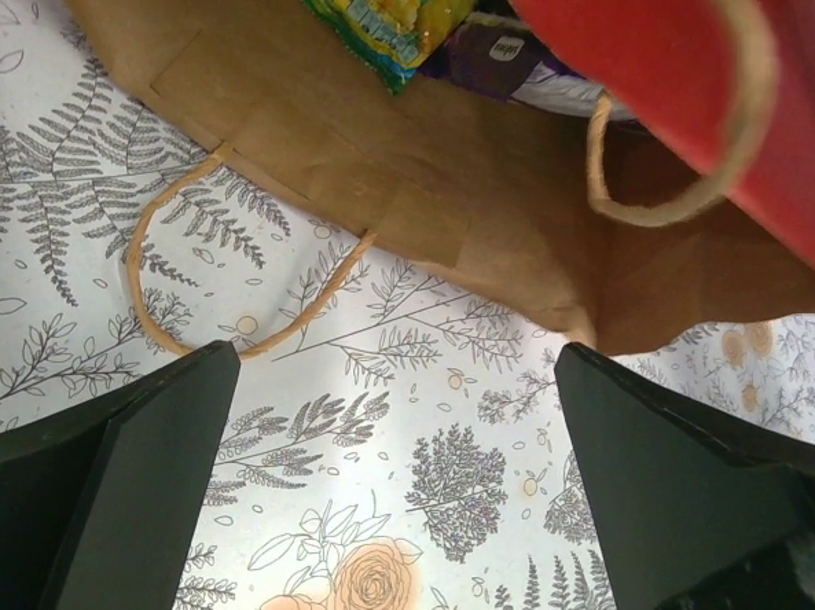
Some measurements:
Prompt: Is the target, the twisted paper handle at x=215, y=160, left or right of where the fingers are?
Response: left

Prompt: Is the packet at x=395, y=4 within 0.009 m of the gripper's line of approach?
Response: no

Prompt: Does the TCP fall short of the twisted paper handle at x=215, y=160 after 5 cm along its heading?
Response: yes

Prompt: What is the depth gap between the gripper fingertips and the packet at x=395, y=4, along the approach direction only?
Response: 18.1 cm

